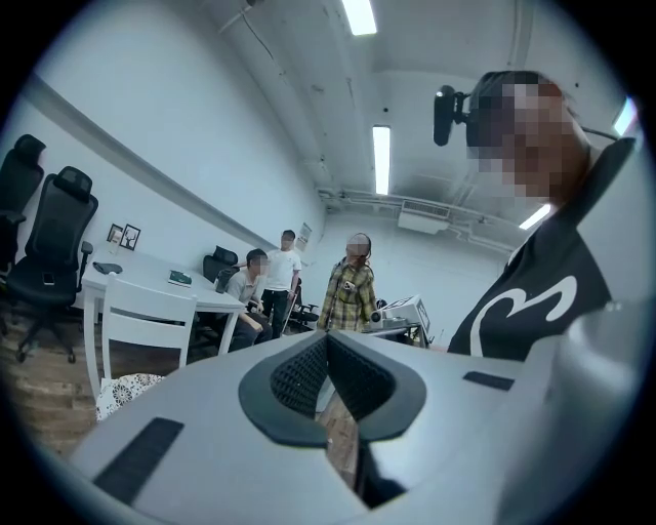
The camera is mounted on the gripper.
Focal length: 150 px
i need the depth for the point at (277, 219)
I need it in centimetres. 235.7 centimetres
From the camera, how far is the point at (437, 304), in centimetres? 280.6 centimetres
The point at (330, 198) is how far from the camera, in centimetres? 331.1 centimetres
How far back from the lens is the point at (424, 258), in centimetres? 305.4 centimetres
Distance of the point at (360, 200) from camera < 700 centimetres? yes
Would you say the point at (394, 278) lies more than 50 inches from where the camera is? yes
